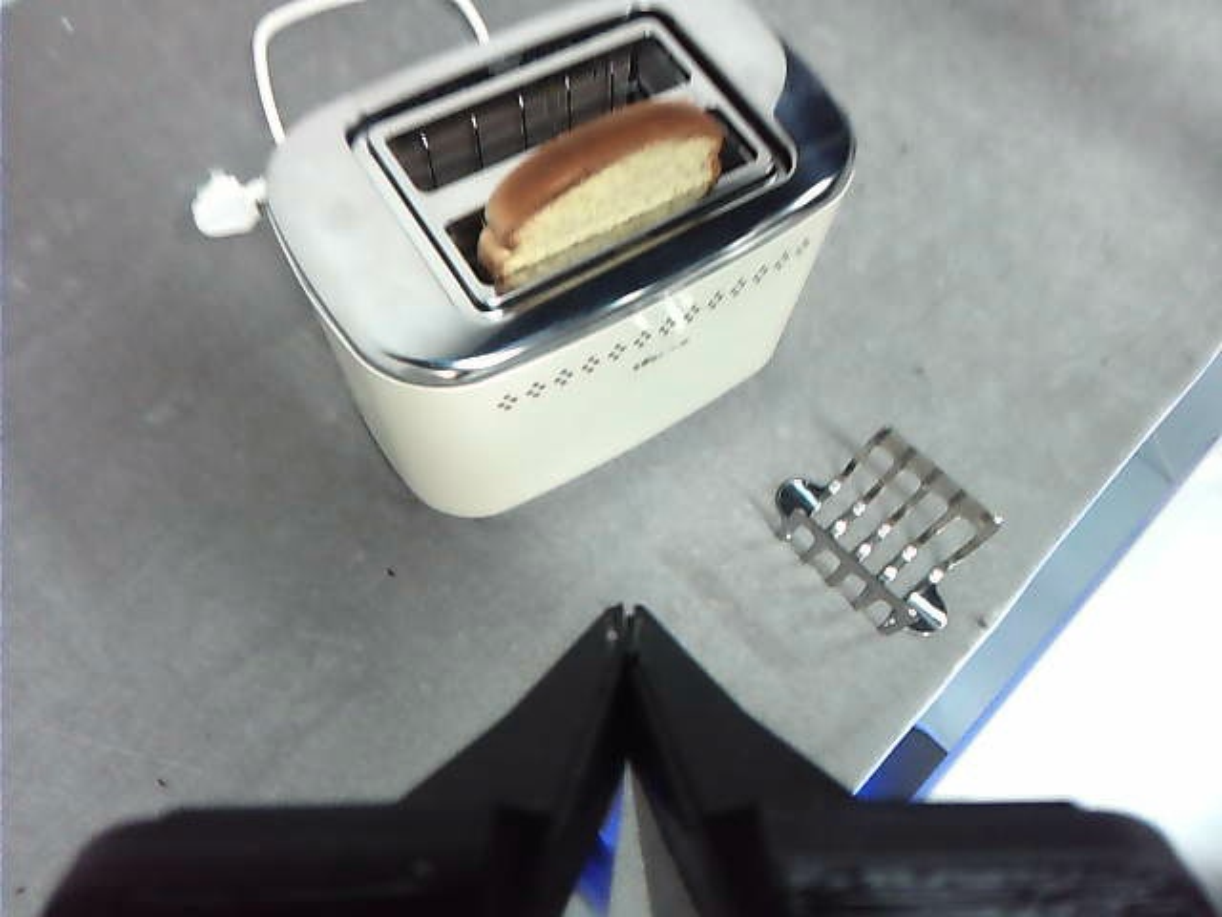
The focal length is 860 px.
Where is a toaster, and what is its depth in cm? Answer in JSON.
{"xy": [493, 392], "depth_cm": 34.7}
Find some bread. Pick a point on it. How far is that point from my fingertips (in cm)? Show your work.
Where the fingertips would meet: at (624, 634), depth ≈ 13.3 cm
Bread: at (613, 176), depth ≈ 33.9 cm
Ahead = object depth − fingertip depth = 33.9 − 13.3 = 20.6 cm
Right of the fingertips ≈ -0.4 cm
Down from the fingertips ≈ -13.7 cm
Distance = √(ahead² + right² + down²) = √(20.6² + (-0.4)² + (-13.7)²) = 24.7 cm
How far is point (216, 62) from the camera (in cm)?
61.5
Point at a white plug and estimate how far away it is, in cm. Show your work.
Position in the image: (226, 205)
Opposite edges: (221, 235), (232, 177)
Size in the image = √((232 − 221)² + (235 − 177)²) = 59 px
True size ≈ 3.7 cm
Depth = focal length × true size ÷ size in the image = 860 × 3.7 ÷ 59 = 53.9 cm
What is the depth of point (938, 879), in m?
0.052
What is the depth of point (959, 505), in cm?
50.3
